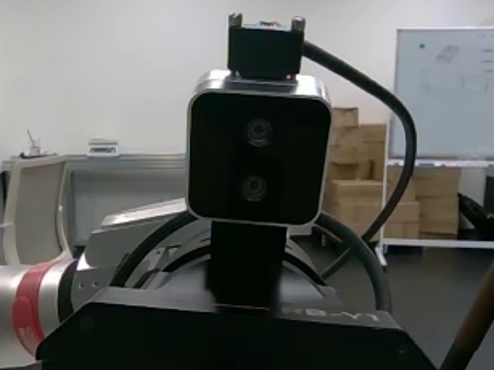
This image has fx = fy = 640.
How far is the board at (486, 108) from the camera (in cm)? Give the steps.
Real span: about 90.5 cm
Edge pixels: (486, 28), (486, 160)
Apparent span = 160 - 28 = 132 px
Distance = focal length * real span / apparent span = 640 * 90.5 / 132 = 438.8 cm
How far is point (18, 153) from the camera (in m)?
4.921
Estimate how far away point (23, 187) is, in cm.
286.1
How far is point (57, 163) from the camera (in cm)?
306.7
